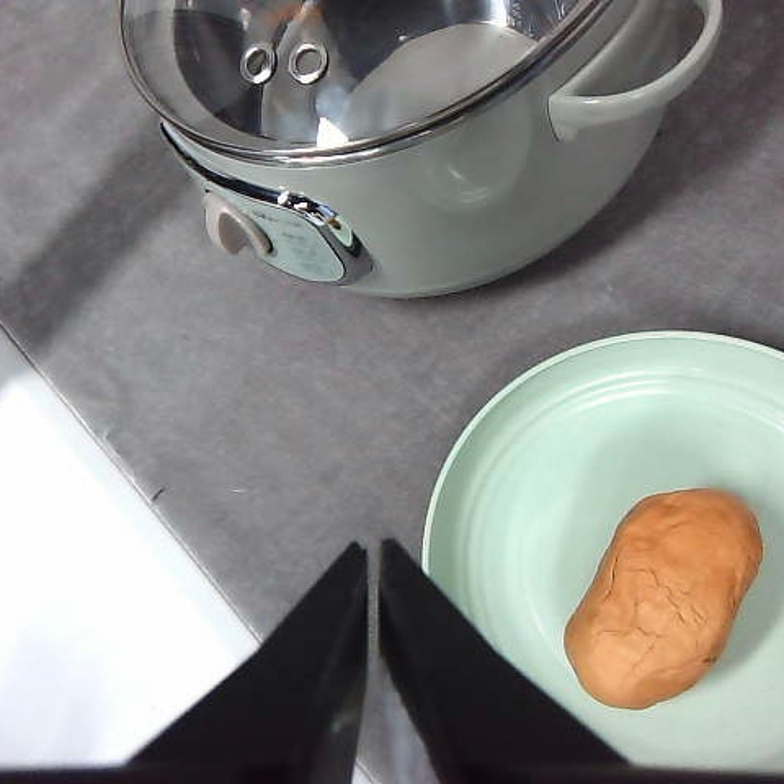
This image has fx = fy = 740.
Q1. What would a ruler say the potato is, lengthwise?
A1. It's about 90 millimeters long.

